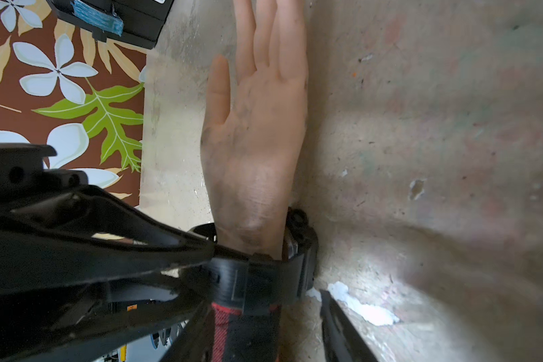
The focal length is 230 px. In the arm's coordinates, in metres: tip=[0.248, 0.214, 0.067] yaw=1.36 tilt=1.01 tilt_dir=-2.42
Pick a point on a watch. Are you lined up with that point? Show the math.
Watch: pixel (301, 257)
Going straight down, the gripper lands at: (348, 281)
Gap right in the image ≈ -0.010 m
Gap up in the image ≈ 0.015 m
Image right, in the arm's axes = (cos(yaw), sin(yaw)) = (cos(1.36), sin(1.36)) = (0.209, 0.978)
Image up, in the arm's axes = (-sin(yaw), cos(yaw)) = (-0.978, 0.209)
Move = gap right × image right + gap up × image up = -0.010 × (0.209, 0.978) + 0.015 × (-0.978, 0.209) = (-0.017, -0.007) m
New position = tip + move = (0.248, 0.214) + (-0.017, -0.007) = (0.231, 0.207) m
Length of the move = √((-0.017)² + (-0.007)²) = 0.018 m
Lined up (within 0.02 m)? 0.018 < 0.02, so yes
